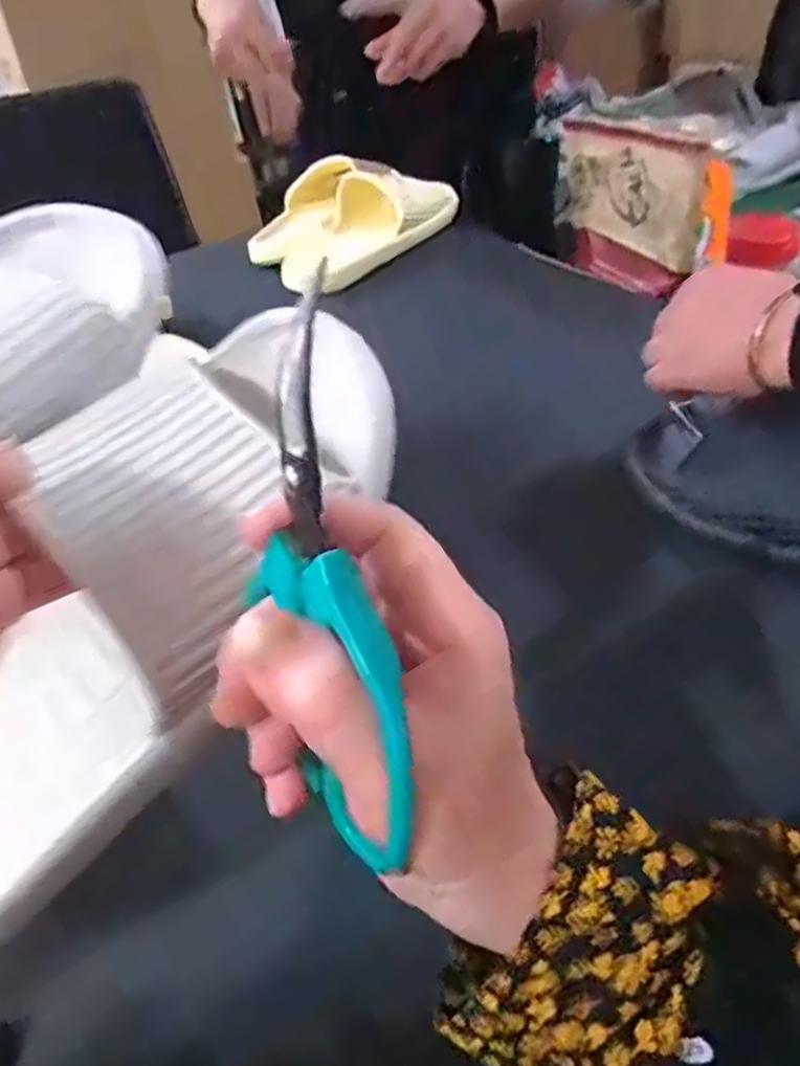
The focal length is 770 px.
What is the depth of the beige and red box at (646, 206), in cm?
79.7
